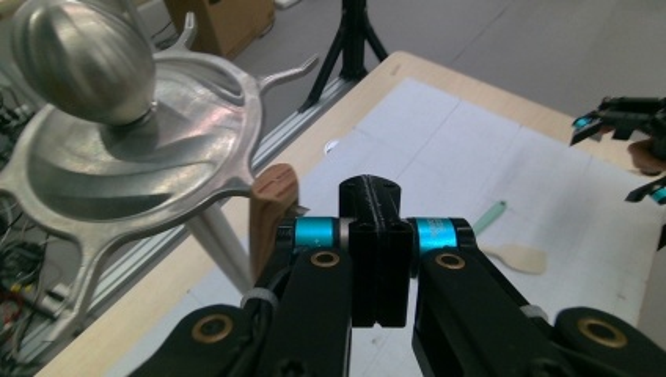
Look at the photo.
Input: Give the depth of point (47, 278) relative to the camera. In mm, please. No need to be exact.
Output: About 1155 millimetres
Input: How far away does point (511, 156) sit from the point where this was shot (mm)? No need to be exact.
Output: About 605 millimetres
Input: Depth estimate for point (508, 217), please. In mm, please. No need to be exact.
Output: About 535 millimetres
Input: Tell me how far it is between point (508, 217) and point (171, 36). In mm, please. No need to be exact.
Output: About 2118 millimetres
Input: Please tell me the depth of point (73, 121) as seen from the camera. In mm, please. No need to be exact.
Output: About 115 millimetres
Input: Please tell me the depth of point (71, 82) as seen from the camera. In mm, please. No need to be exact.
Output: About 88 millimetres
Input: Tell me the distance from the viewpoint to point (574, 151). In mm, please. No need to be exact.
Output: About 607 millimetres
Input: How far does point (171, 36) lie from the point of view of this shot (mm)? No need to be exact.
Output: About 1989 millimetres
